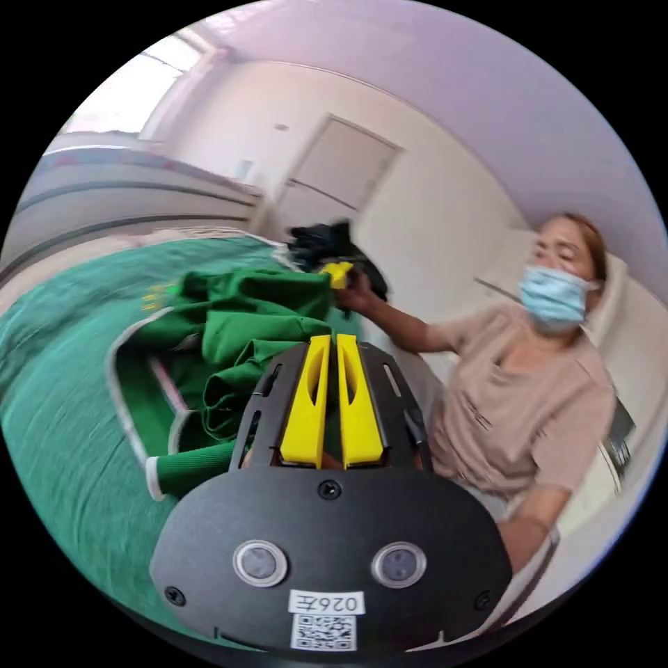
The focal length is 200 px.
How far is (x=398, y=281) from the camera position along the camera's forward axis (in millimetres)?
2525

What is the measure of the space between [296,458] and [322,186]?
295.0 cm

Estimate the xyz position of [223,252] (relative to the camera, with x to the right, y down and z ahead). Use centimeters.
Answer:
(-44.6, -33.9, 65.6)

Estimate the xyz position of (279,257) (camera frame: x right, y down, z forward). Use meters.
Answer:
(-0.276, -0.394, 0.884)

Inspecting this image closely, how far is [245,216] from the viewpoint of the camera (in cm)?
216.8

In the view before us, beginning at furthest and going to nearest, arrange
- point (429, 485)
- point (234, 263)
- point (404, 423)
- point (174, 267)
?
point (234, 263) → point (174, 267) → point (404, 423) → point (429, 485)

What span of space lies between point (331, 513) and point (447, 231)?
10.016 ft

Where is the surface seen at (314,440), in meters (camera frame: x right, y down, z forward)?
(-0.008, 0.037, 0.065)

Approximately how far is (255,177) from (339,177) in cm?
113.7

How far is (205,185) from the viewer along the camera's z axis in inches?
44.59

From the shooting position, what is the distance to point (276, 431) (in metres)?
0.07

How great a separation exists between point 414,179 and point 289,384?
10.083ft

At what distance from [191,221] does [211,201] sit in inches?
11.71

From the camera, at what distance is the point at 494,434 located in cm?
28.3

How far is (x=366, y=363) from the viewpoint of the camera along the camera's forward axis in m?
0.10

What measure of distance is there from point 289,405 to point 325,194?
114.30 inches

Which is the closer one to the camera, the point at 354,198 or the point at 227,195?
the point at 227,195

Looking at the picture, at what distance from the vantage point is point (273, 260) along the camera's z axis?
34.34 inches

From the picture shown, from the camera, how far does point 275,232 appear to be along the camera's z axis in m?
2.42

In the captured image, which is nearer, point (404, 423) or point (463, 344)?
point (404, 423)

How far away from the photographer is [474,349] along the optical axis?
41.4 cm

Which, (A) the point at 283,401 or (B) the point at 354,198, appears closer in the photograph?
(A) the point at 283,401

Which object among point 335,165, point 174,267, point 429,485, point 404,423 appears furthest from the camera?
point 335,165
